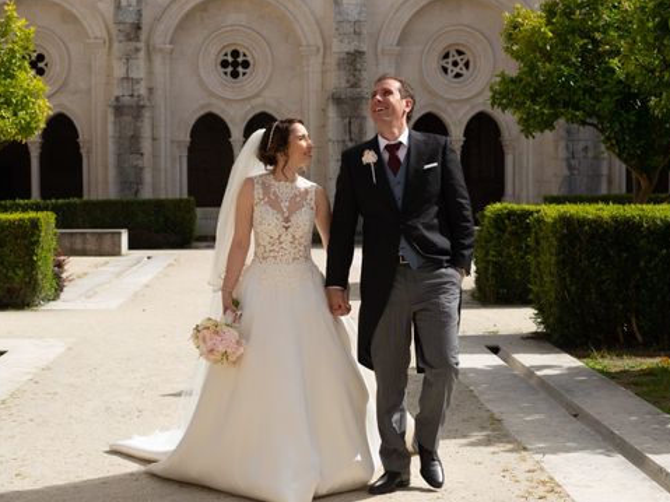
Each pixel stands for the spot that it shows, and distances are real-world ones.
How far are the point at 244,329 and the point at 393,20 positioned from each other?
77.1 ft

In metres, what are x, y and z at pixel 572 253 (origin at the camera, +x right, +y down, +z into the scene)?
(2.06, 0.02, 11.00)

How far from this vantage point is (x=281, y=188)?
660 centimetres

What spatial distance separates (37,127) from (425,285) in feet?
48.5

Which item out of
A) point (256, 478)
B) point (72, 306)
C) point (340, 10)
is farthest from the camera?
point (340, 10)

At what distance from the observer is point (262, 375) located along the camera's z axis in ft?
20.8

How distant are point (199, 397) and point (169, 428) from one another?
130 centimetres

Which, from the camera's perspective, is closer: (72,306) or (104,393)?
(104,393)

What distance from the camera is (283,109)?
98.6ft

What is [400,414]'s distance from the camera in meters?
6.44

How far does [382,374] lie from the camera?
636cm

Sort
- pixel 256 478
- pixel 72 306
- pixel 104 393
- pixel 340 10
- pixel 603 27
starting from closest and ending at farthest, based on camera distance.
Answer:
pixel 256 478 < pixel 104 393 < pixel 72 306 < pixel 603 27 < pixel 340 10

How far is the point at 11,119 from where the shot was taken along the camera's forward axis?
1918 cm

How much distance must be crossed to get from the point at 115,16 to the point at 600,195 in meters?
11.4

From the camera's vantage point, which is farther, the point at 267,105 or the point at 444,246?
the point at 267,105

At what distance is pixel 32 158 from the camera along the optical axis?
29250mm

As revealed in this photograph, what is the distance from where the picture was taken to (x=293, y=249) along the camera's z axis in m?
6.56

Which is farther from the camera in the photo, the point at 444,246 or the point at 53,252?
the point at 53,252

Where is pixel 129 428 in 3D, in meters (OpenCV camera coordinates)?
(-1.29, 1.12, 7.96)

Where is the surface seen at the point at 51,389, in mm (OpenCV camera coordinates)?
(-2111, 1029, 9398)

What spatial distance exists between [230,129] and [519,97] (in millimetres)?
12482

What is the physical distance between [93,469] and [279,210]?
1748mm

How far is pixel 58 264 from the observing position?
1648 cm
